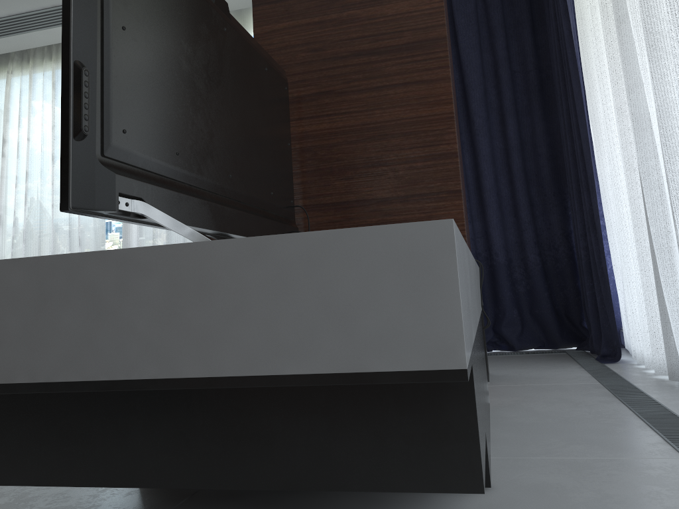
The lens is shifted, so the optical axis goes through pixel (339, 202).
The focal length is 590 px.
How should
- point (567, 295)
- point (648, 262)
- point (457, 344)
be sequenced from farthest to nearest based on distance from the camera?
1. point (567, 295)
2. point (648, 262)
3. point (457, 344)

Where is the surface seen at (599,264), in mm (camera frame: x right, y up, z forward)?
(1341, -323, 3026)

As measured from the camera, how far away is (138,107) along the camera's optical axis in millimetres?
1195

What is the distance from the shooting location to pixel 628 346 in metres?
2.93

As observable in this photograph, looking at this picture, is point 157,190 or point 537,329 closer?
point 157,190

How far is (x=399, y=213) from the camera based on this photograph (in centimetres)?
221

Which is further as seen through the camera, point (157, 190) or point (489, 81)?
point (489, 81)

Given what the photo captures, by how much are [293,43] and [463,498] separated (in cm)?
181

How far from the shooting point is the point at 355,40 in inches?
92.3

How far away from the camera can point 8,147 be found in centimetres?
479

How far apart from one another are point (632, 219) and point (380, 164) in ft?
3.69

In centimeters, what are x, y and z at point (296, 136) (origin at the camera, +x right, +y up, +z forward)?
(-17, 26, 235)

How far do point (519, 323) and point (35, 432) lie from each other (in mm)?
3051

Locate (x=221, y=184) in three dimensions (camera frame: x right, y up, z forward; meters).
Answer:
(-0.31, 0.05, 1.55)

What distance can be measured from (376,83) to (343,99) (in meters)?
0.15

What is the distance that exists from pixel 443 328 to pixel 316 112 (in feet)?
5.61

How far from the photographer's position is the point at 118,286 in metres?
0.85

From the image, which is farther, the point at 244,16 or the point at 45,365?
the point at 244,16

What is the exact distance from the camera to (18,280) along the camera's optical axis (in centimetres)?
90

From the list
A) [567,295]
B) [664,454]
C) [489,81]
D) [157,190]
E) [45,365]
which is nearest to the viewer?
[45,365]

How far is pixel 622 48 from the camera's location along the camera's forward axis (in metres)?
2.35

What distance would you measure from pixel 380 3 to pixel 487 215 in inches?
71.3

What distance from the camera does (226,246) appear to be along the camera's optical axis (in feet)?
2.69
